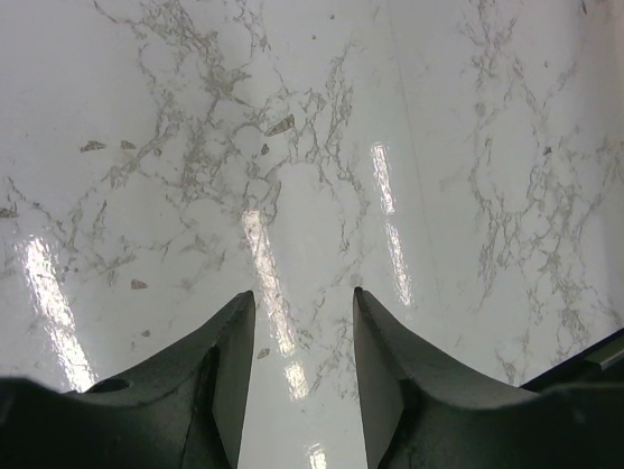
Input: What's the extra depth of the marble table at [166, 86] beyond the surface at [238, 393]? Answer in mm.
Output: 173 millimetres.
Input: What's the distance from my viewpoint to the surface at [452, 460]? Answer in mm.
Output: 55 millimetres.
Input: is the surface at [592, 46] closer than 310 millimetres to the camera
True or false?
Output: False.
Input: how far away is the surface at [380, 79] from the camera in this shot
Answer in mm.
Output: 353 millimetres.
